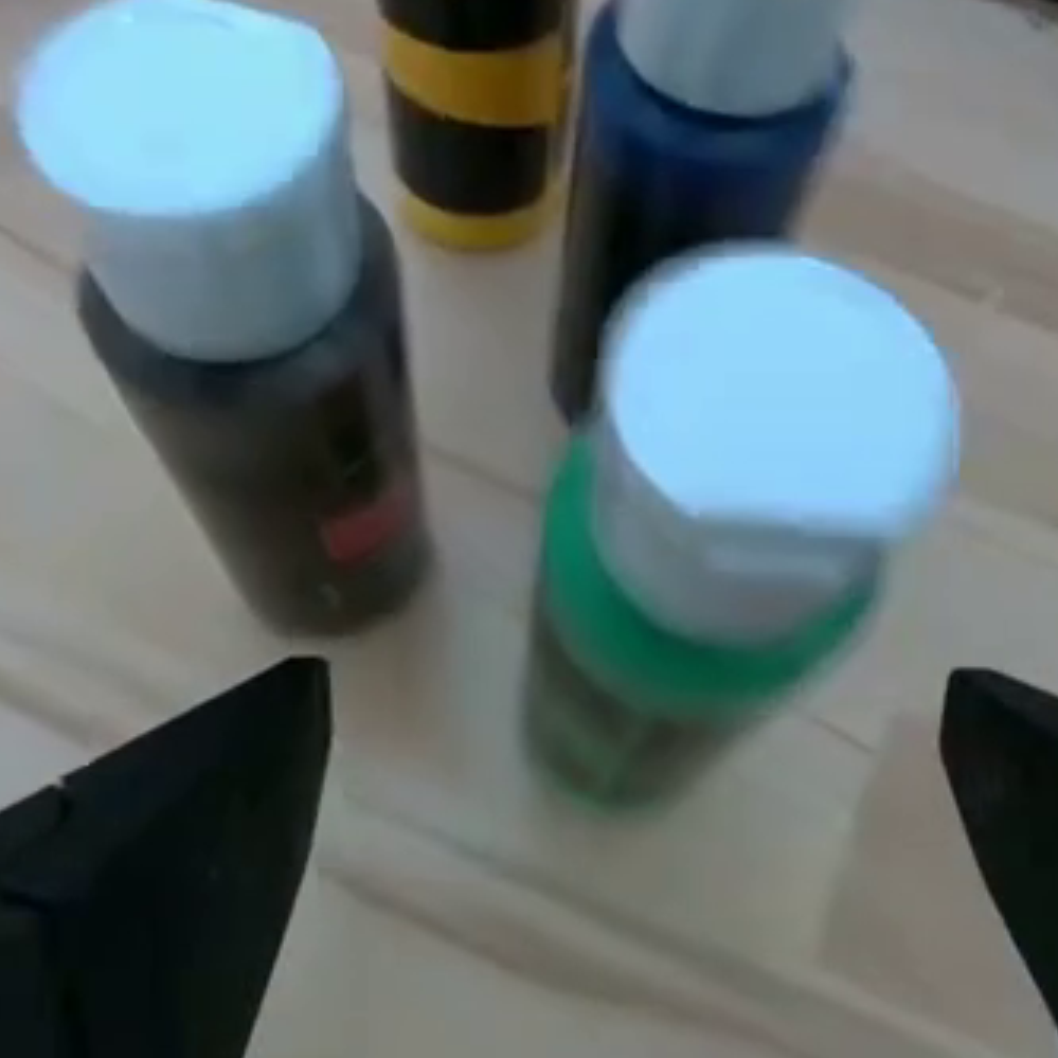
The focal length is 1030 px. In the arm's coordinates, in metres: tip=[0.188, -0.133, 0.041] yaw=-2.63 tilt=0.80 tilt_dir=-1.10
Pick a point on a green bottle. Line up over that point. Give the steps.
Green bottle: at (760, 459)
Spot straight below the gripper: (649, 702)
Error right in the picture ≈ 0.002 m
Error up in the picture ≈ 0.004 m
Picture right, in the arm's axes = (cos(yaw), sin(yaw)) = (cos(-2.63), sin(-2.63)) = (-0.872, -0.490)
Picture up, in the arm's axes = (-sin(yaw), cos(yaw)) = (0.490, -0.872)
Move = error right · picture right + error up · picture up = 0.002 · (-0.872, -0.490) + 0.004 · (0.490, -0.872) = (0.000, -0.004) m
Target = tip + move = (0.188, -0.133) + (0.000, -0.004) = (0.188, -0.137) m
Length of the move = √(0.000² + (-0.004)²) = 0.004 m
Already lined up (within 0.02 m)? 0.004 < 0.02, so yes
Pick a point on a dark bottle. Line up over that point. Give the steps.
Dark bottle: at (182, 112)
Spot straight below the gripper: (649, 702)
Error right in the picture ≈ -0.044 m
Error up in the picture ≈ 0.038 m
Picture right, in the arm's axes = (cos(yaw), sin(yaw)) = (cos(-2.63), sin(-2.63)) = (-0.872, -0.490)
Picture up, in the arm's axes = (-sin(yaw), cos(yaw)) = (0.490, -0.872)
Move = error right · picture right + error up · picture up = -0.044 · (-0.872, -0.490) + 0.038 · (0.490, -0.872) = (0.057, -0.012) m
Target = tip + move = (0.188, -0.133) + (0.057, -0.012) = (0.245, -0.145) m
Length of the move = √(0.057² + (-0.012)²) = 0.058 m
Already lined up (within 0.02 m)? 0.058 ≥ 0.02, so no
